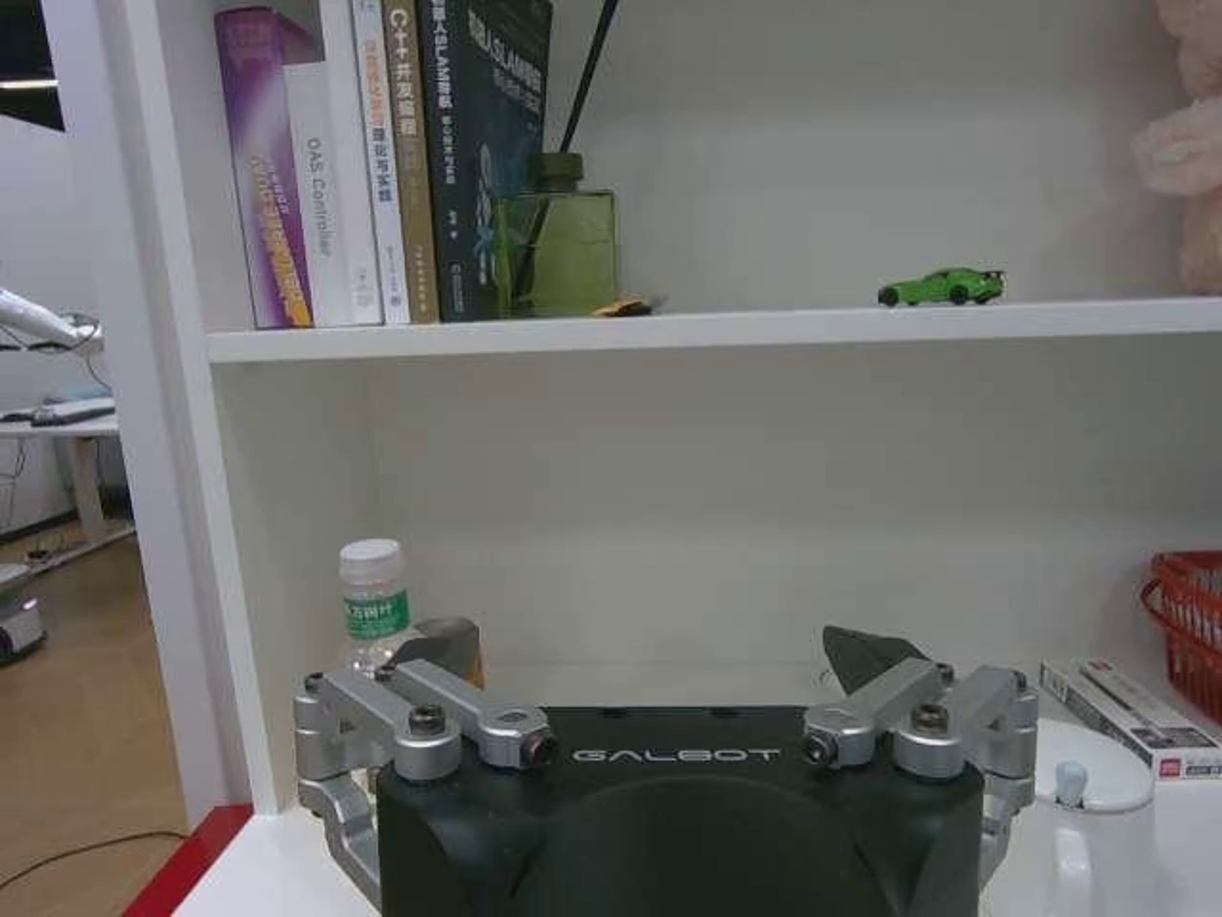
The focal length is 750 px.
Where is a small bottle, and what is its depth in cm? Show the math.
Position in the image: (558, 230)
Edge pixels: (497, 236), (618, 233)
Size in the image = sqrt((618 - 497)**2 + (236 - 233)**2) = 121 px
Actual size ~ 8.9 cm
Depth = focal length * actual size / size in the image = 750 * 8.9 / 121 = 55.2 cm
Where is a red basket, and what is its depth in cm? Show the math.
Position in the image: (1180, 597)
Edge pixels: (1181, 554), (1181, 690)
Size in the image = 690 - 554 = 136 px
Actual size ~ 11.9 cm
Depth = focal length * actual size / size in the image = 750 * 11.9 / 136 = 65.6 cm
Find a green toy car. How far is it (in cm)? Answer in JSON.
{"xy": [957, 285], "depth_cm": 49.8}
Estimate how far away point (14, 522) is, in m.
3.809
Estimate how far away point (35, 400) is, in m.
3.870
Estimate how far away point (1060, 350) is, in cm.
66.2
